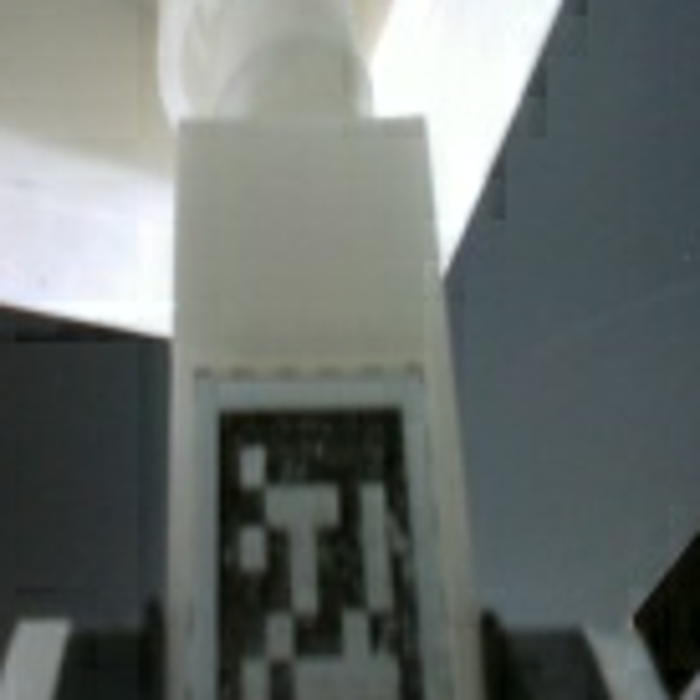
Identify the one closer to the camera: pixel x=559, y=503 or pixel x=559, y=160. Reply in plain English.

Pixel x=559, y=160 is the nearer one.

what is distance of pixel x=38, y=615 to the camera
Reply in plain English.

Pixel x=38, y=615 sits about 10.6 inches away.

Pick the nearer of pixel x=656, y=232 and pixel x=554, y=467. Reply in plain English.

pixel x=656, y=232

What distance is pixel x=467, y=344 from the camera at? Reply in plain English.

8.9 inches or so.

